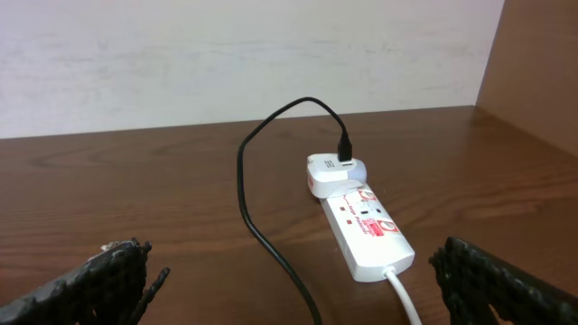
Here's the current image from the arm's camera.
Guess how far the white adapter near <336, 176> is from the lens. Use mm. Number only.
343
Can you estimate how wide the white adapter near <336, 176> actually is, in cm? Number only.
6.9
